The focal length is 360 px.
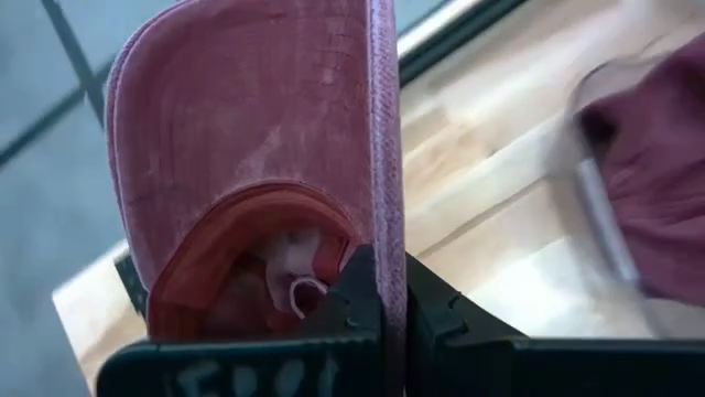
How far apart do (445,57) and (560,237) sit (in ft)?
0.66

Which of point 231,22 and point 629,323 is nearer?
point 231,22

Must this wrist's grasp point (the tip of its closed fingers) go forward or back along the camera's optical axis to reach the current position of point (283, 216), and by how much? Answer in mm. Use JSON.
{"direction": "forward", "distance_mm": 54}

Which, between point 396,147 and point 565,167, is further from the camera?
point 565,167

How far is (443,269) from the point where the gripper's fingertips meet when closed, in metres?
0.23

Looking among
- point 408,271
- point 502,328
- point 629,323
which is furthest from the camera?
point 629,323

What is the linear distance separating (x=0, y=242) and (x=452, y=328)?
2.11m

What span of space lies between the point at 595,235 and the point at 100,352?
54.1 centimetres

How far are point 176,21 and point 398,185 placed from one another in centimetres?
12.8

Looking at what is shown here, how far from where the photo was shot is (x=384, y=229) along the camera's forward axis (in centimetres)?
7.4

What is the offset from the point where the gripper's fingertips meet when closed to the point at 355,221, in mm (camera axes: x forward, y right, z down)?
(46, -10, -11)

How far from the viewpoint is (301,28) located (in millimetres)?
149

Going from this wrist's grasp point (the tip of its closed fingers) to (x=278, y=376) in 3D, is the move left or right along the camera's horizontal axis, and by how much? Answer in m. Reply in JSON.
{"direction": "left", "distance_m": 0.018}

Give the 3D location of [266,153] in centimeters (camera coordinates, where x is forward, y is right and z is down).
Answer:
(16.6, -4.2, -2.2)

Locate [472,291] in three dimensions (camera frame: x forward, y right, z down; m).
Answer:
(0.320, 0.104, 0.081)

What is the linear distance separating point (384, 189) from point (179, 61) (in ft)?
0.41

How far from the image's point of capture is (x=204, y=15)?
14.6 centimetres

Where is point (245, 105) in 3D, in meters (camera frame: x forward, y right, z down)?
(0.162, -0.050, -0.044)

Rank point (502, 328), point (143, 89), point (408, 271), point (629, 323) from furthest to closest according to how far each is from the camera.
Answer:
point (629, 323) → point (143, 89) → point (408, 271) → point (502, 328)

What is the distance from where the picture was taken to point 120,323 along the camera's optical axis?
1.343 feet

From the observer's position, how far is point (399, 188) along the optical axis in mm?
75

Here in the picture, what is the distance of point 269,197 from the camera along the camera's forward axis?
0.524 ft

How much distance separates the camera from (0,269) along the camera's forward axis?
1.49m

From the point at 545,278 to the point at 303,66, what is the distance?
271 millimetres

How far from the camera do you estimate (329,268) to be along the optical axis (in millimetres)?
163

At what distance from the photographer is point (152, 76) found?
5.85 inches

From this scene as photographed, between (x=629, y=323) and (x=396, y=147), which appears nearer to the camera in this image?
(x=396, y=147)
